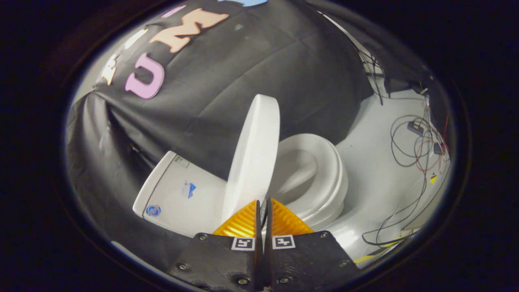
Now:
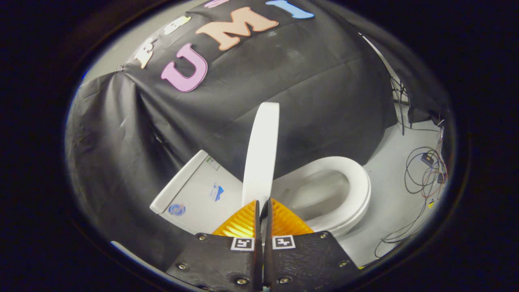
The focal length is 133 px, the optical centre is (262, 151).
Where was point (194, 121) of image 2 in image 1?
[162, 124]
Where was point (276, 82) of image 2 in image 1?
[230, 70]
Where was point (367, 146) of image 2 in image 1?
[343, 119]
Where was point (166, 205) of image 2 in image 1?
[143, 208]
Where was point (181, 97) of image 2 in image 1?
[146, 104]
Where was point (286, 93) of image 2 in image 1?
[242, 79]
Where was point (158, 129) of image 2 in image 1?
[132, 140]
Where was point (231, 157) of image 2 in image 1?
[204, 153]
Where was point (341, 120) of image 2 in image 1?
[306, 96]
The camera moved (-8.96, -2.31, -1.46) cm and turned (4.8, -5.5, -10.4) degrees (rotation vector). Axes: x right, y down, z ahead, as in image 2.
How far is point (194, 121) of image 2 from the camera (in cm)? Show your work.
Same point in image 1: (162, 124)
Lens distortion: too large to triangulate
Depth by eye ~ 70.0 cm
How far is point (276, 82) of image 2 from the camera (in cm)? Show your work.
Same point in image 1: (230, 70)
Lens distortion: too large to triangulate
Depth by eye ~ 53.8 cm
